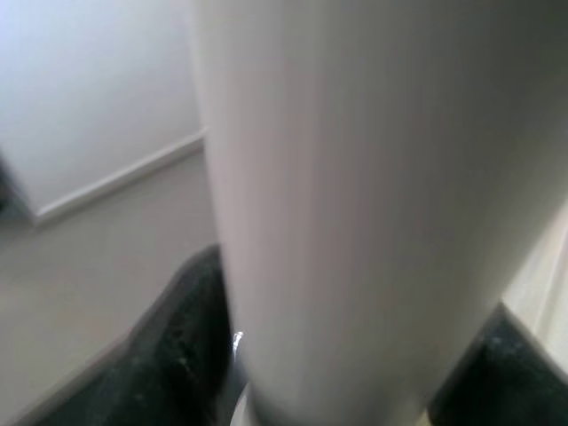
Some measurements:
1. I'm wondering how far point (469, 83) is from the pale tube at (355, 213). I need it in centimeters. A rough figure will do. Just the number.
2
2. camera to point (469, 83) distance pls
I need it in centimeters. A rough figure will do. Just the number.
4
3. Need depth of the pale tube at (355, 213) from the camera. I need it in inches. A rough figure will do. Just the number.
2
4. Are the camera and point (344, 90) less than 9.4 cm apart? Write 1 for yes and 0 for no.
1
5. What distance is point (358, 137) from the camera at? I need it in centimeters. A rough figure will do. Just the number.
4
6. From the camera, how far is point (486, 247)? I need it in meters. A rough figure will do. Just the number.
0.06
